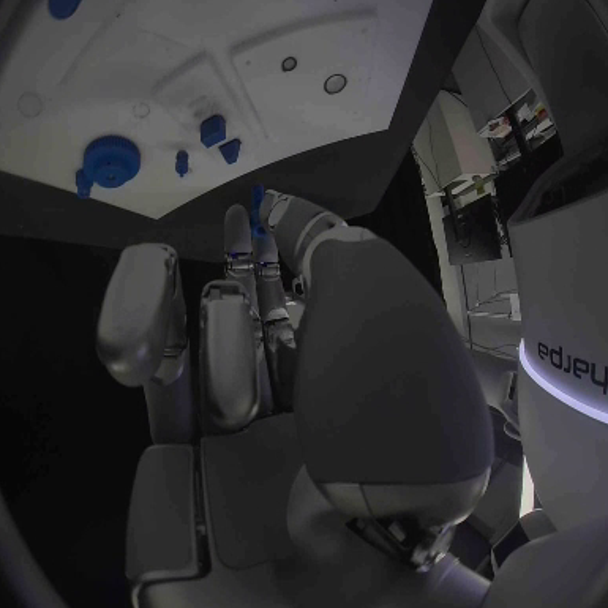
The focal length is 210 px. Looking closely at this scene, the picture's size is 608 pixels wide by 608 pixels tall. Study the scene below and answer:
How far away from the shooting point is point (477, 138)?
97.8 centimetres

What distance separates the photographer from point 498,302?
2.222 m

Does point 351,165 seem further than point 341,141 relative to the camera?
Yes

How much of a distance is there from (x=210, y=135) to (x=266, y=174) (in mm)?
146

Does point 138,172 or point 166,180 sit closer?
point 138,172

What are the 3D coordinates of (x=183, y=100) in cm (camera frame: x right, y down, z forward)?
(-9.9, -13.1, 12.3)

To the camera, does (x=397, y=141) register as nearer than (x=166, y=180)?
No

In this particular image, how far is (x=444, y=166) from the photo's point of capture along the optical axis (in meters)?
1.131

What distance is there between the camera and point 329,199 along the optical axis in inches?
18.36

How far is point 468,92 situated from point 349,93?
1002mm

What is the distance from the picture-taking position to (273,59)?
0.116 meters

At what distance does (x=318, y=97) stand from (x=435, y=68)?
0.135 m

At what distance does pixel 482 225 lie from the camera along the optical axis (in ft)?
3.540

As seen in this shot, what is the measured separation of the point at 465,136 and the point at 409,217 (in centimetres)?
61.8

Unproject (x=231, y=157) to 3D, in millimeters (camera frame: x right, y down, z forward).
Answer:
(-77, -122, 191)

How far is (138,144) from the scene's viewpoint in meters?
0.143

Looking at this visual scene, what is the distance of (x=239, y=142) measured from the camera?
0.194 m

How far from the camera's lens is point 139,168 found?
0.517 feet

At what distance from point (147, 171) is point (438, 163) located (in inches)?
65.00

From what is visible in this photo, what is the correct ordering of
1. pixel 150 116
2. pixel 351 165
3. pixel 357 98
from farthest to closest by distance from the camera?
pixel 351 165
pixel 357 98
pixel 150 116

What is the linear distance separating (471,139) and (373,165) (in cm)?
136.3

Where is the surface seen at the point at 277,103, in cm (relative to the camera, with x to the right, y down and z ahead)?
(-2.6, -15.1, 16.3)

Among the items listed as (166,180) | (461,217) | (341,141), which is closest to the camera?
(166,180)
